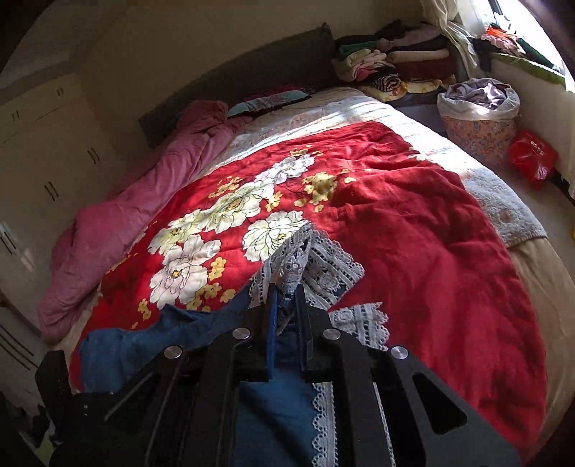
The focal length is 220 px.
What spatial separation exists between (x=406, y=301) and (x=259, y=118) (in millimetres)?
1573

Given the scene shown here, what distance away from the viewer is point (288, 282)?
0.12m

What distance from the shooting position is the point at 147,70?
5.097 ft

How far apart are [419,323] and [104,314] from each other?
616 mm

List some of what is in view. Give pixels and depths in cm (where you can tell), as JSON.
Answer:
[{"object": "bunched lace hem", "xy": [294, 259]}, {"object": "laundry basket", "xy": [477, 119]}, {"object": "pink duvet", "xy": [125, 216], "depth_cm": 58.1}, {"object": "red bag", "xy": [531, 158]}, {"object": "quilt", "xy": [413, 216], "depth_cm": 23.4}]

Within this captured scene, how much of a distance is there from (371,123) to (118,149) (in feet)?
10.34

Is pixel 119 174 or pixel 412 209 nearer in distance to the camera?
pixel 412 209

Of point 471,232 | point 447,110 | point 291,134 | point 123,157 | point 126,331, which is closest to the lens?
point 471,232

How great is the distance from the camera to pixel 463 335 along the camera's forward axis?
0.432 feet

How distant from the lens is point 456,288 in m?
0.16

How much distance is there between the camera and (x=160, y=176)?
0.75m

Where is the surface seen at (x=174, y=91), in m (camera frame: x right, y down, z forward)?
(-1.183, -1.532, 1.750)

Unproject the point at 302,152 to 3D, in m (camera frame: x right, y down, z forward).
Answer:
(0.044, -0.217, 0.547)

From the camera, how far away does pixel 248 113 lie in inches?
58.17

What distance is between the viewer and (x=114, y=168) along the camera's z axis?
2206 millimetres

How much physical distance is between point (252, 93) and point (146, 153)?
154.3 centimetres

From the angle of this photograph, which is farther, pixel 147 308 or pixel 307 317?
pixel 147 308

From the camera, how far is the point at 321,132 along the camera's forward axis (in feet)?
2.00
